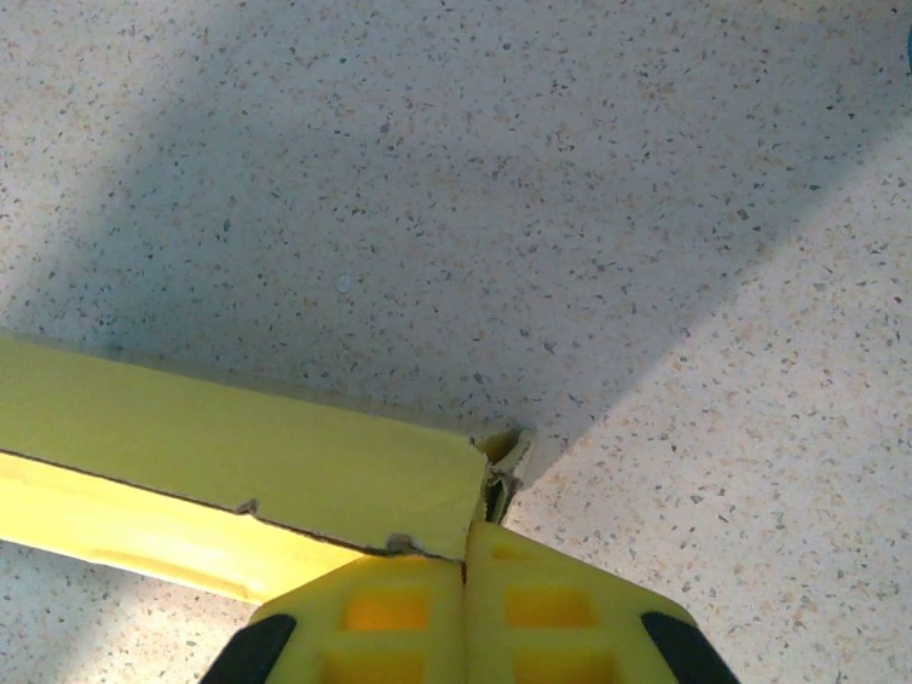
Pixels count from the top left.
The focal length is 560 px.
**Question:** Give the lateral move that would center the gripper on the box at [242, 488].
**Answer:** 35 mm left

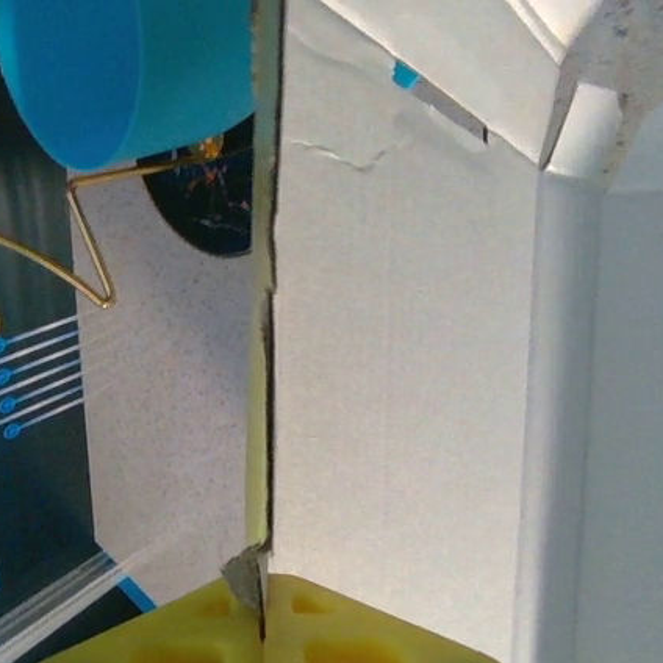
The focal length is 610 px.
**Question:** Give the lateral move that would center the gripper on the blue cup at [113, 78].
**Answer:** 43 mm left

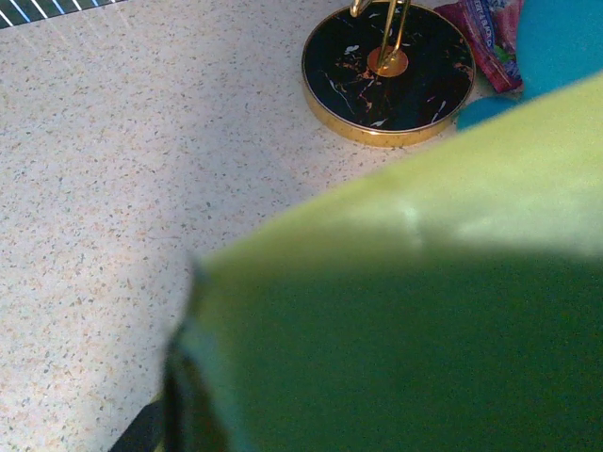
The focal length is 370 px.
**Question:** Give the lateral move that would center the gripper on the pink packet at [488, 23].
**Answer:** 162 mm right

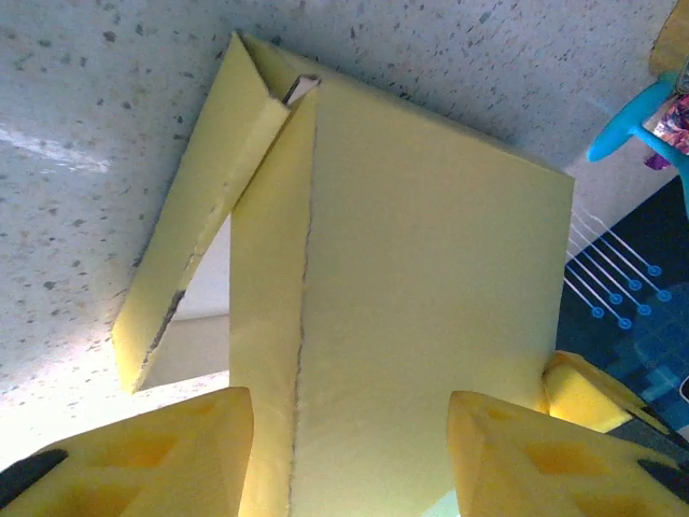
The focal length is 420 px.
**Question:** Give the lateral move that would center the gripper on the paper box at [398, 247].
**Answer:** 13 mm right

